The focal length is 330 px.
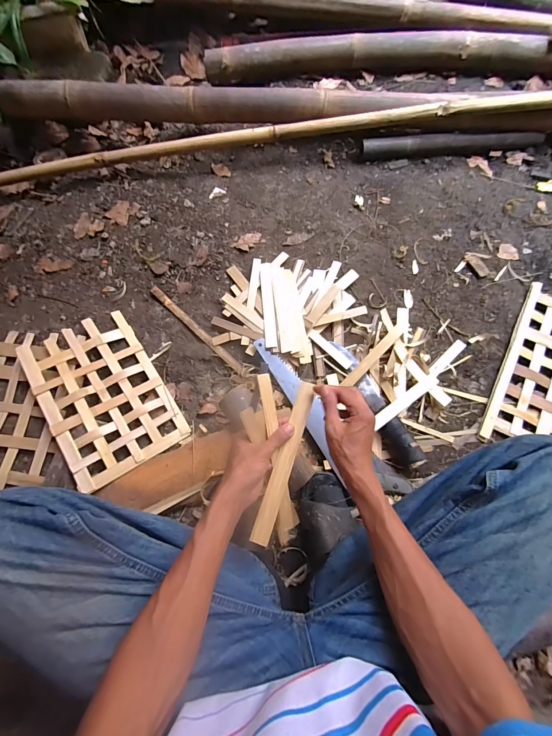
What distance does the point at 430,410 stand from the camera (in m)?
0.70

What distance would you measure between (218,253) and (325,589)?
2.427ft

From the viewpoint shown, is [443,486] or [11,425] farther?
[11,425]

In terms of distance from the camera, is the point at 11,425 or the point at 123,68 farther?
the point at 123,68

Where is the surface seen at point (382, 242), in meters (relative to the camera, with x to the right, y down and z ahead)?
(0.269, -0.316, 0.822)

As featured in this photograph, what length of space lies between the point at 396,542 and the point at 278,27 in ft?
4.58

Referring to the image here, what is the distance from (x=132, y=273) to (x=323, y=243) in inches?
19.02

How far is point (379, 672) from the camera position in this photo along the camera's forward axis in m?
0.31

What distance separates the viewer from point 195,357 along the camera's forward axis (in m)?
0.77

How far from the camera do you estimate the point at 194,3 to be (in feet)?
3.10

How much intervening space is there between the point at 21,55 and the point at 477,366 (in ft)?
4.42

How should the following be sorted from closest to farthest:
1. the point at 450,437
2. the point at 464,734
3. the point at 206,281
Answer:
the point at 464,734, the point at 450,437, the point at 206,281

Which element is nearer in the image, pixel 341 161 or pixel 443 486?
pixel 443 486

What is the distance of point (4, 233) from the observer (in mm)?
854

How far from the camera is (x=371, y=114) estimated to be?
0.83 m

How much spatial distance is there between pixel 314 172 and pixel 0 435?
0.98 m

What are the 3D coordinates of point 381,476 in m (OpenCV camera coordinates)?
(0.210, 0.216, 0.648)

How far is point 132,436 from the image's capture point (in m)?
0.68

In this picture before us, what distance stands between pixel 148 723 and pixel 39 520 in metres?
0.21

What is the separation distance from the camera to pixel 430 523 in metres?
0.41

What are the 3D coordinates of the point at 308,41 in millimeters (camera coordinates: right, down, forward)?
(92, -927, 928)

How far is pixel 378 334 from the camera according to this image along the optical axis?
737 millimetres

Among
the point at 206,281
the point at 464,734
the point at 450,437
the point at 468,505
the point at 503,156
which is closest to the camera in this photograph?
the point at 464,734
